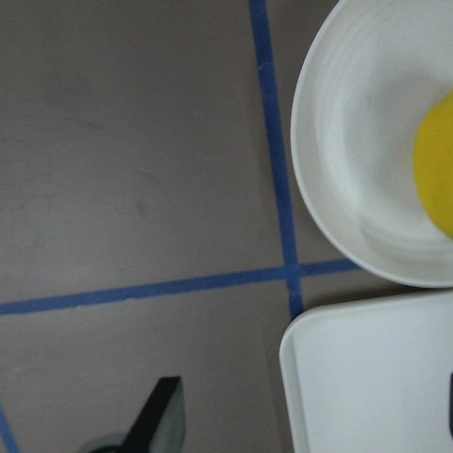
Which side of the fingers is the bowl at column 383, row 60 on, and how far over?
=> Roughly 4.7cm to the right.
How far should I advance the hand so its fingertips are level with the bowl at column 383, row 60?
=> About 11.1cm along the axis.
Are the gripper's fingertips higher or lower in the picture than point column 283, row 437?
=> The gripper's fingertips are higher in the picture.
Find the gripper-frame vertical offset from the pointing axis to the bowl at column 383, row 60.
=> It's 14.4cm up.
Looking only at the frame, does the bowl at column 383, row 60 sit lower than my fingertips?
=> No.
